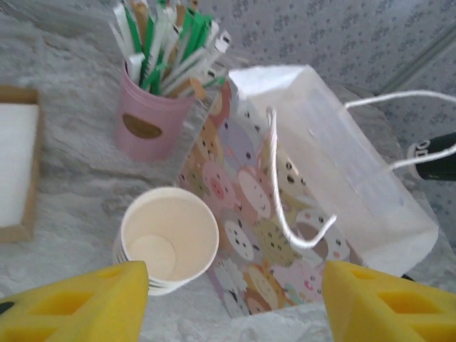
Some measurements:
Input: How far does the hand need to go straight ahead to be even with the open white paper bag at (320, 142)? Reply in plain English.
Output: Ignoring sideways offset, the open white paper bag at (320, 142) is ahead of the fingertips along the tool axis by 23.8 centimeters.
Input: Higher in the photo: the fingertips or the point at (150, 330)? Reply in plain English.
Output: The fingertips are higher in the photo.
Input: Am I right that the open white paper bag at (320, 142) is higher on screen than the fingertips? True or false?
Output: True.
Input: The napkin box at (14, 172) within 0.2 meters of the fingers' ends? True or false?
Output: false
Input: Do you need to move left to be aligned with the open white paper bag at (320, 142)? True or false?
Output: false
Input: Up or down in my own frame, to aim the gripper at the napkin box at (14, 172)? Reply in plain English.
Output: In the gripper's frame, pointing straight at the napkin box at (14, 172) requires the gripper to move down.
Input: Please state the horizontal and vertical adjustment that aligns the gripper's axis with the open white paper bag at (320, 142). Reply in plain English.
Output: Aligning the claw with the open white paper bag at (320, 142) in the gripper's frame takes 9.9 centimeters right and 3.8 centimeters down.
